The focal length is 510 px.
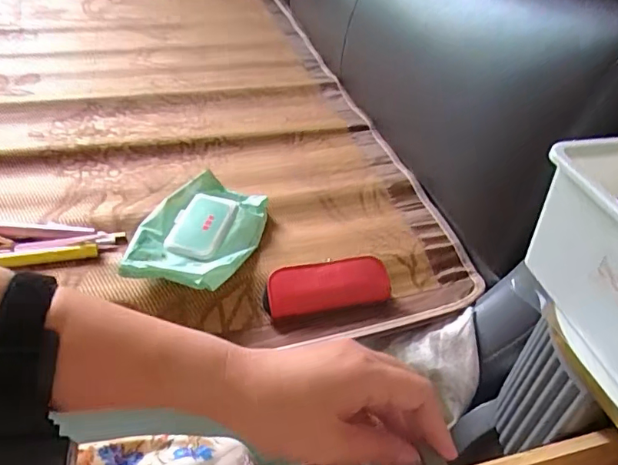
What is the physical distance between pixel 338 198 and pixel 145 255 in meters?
0.278

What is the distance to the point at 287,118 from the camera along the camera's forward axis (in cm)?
88.9

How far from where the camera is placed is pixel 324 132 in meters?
0.858

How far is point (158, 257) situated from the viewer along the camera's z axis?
0.587 m

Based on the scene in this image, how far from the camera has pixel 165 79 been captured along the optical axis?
1.024m

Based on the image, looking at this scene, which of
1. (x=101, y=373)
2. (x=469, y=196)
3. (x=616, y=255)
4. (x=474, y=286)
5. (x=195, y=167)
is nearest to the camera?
(x=101, y=373)

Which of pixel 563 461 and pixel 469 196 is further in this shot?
pixel 469 196

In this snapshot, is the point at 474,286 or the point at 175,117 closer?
the point at 474,286

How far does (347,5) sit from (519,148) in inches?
14.60

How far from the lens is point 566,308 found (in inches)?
14.16

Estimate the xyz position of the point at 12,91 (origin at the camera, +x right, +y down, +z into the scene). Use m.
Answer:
(-0.559, -0.266, 0.955)

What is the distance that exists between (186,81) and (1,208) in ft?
1.541

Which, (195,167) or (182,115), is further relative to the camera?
(182,115)

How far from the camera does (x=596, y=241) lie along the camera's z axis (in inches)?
12.60

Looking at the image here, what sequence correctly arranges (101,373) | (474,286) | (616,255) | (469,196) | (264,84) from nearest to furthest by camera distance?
(101,373) → (616,255) → (474,286) → (469,196) → (264,84)

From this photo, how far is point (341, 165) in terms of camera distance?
0.792 metres

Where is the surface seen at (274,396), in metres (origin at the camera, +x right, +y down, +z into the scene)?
(-0.018, 0.086, 0.266)

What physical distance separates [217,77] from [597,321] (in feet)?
2.985

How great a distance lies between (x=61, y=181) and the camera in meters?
0.734

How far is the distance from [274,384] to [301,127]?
27.00 inches

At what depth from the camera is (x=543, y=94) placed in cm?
72.0

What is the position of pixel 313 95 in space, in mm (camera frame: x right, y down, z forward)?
(8, -266, 979)

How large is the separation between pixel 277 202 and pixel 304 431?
0.475 m
